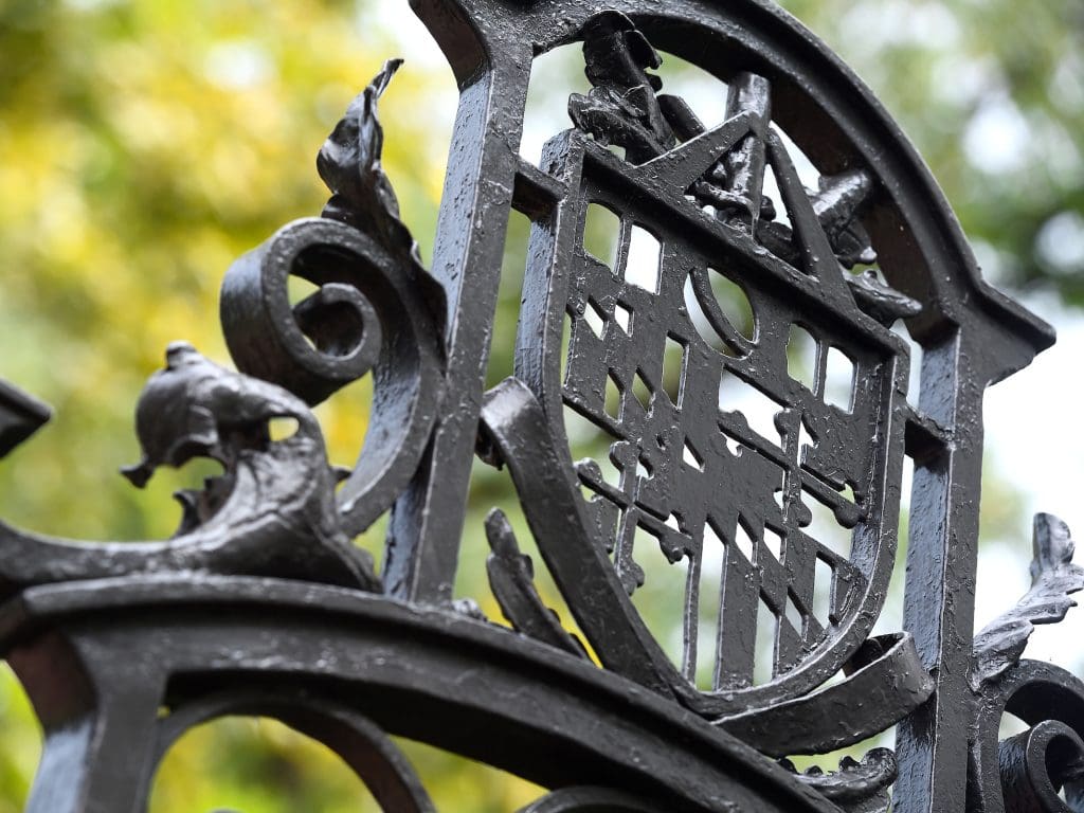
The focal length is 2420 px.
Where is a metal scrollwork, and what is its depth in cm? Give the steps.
Position in the image: (348, 310)
Opposite edges: (358, 95), (371, 522)
Size in the image = sqrt((371 - 358)**2 + (522 - 95)**2) = 427 px
True size ~ 27.8 cm
Distance from the camera = focal length * true size / size in the image = 2420 * 27.8 / 427 = 157.6 cm
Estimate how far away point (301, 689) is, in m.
1.454
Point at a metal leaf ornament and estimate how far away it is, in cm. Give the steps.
Position in the image: (364, 172)
Opposite edges: (356, 97), (386, 247)
Size in the image = sqrt((386 - 356)**2 + (247 - 97)**2) = 153 px
True size ~ 10.1 cm
Distance from the camera = focal length * true size / size in the image = 2420 * 10.1 / 153 = 159.8 cm
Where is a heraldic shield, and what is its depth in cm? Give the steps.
Position in the image: (701, 364)
Opposite edges: (625, 17), (793, 694)
Size in the image = sqrt((793 - 625)**2 + (694 - 17)**2) = 698 px
True size ~ 52.2 cm
Distance from the camera = focal length * true size / size in the image = 2420 * 52.2 / 698 = 181.0 cm
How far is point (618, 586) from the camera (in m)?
1.643
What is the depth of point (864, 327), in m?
1.912
